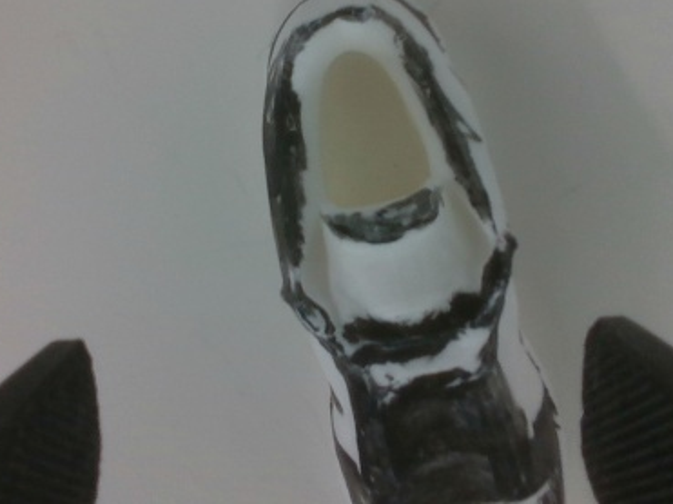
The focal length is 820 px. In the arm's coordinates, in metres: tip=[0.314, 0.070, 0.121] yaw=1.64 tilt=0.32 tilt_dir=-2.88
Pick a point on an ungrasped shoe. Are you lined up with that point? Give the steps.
Ungrasped shoe: pixel (398, 231)
Spot straight below the gripper: (360, 318)
Error right in the image ≈ 0.007 m
Error up in the image ≈ 0.018 m
Image right, in the arm's axes = (cos(yaw), sin(yaw)) = (cos(1.64), sin(1.64)) = (-0.069, 0.998)
Image up, in the arm's axes = (-sin(yaw), cos(yaw)) = (-0.998, -0.069)
Move = error right * image right + error up * image up = 0.007 * (-0.069, 0.998) + 0.018 * (-0.998, -0.069) = (-0.018, 0.006) m
New position = tip + move = (0.314, 0.070) + (-0.018, 0.006) = (0.296, 0.076) m
Distance to move = sqrt((-0.018)^2 + 0.006^2) = 0.019 m
Lined up (within 0.02 m)? 0.019 < 0.02, so yes
